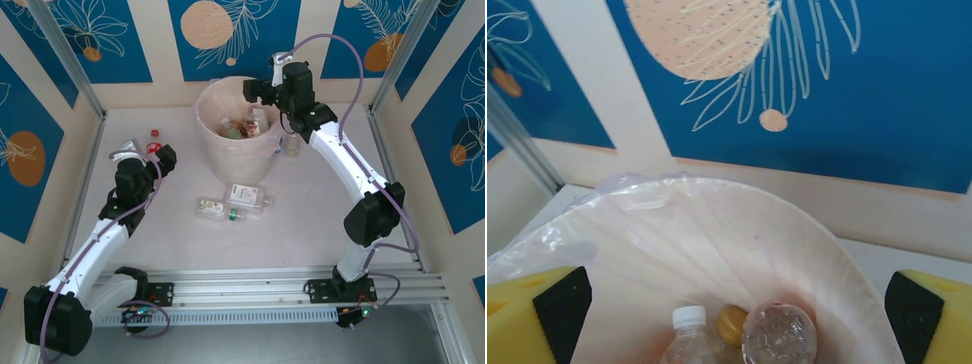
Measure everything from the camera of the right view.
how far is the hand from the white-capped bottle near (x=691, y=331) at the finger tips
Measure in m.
Approximately 0.240 metres.
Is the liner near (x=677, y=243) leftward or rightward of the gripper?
Left.
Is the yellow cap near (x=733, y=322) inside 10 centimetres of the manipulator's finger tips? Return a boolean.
False
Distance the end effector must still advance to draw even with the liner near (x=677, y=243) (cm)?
Approximately 15.1 centimetres.
